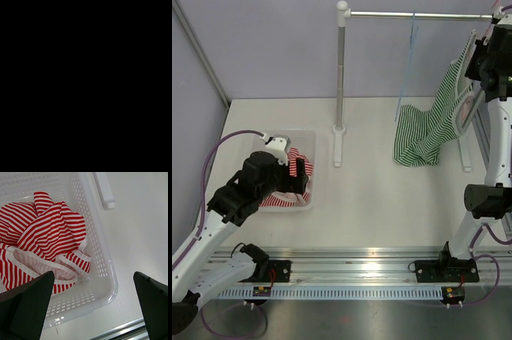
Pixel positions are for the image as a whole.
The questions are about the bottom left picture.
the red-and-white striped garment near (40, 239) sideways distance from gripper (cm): 11.7 left
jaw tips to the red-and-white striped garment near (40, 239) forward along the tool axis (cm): 13.3
